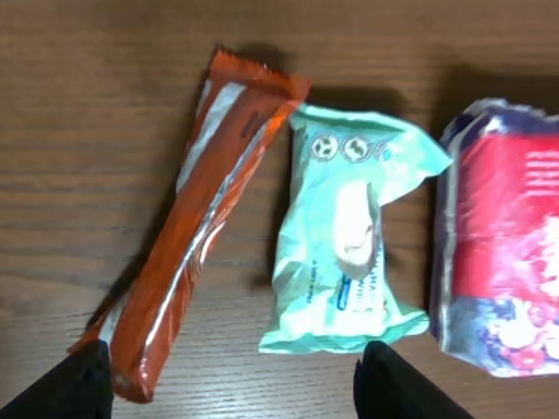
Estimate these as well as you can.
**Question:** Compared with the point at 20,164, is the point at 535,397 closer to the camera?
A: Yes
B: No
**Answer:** B

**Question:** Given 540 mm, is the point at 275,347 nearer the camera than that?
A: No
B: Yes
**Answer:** B

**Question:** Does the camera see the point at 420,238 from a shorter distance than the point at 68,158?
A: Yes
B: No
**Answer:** B

